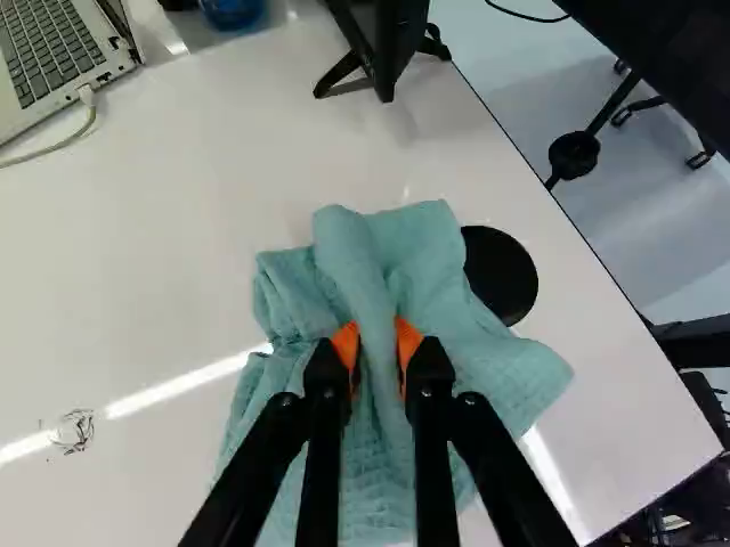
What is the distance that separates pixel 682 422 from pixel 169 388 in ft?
1.22

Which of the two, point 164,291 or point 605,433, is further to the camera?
point 164,291

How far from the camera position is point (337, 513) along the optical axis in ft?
0.27

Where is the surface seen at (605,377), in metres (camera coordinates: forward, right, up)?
(0.197, 0.168, -0.069)

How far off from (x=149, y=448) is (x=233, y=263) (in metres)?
0.14

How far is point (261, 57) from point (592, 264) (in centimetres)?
39.7

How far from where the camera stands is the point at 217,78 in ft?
0.96

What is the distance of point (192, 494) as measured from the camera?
0.17m

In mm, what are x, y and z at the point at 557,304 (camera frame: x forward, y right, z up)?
(214, 143, -17)

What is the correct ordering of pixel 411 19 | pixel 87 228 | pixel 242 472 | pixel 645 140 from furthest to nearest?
pixel 645 140 → pixel 87 228 → pixel 411 19 → pixel 242 472

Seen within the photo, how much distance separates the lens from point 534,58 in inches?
54.77

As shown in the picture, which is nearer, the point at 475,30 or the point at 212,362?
the point at 212,362

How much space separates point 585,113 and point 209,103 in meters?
1.66

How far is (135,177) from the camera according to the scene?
0.827ft

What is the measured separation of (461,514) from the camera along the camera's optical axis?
170 millimetres

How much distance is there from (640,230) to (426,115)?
1.34 meters

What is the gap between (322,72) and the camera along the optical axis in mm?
294

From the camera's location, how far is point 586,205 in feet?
3.75

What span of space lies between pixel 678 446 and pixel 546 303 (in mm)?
130

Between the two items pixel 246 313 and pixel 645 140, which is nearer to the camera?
pixel 246 313

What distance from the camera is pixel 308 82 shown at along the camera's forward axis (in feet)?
0.95

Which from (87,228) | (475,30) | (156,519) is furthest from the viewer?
(475,30)

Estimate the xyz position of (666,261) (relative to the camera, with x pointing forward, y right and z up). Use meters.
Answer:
(1.067, 1.168, 0.090)
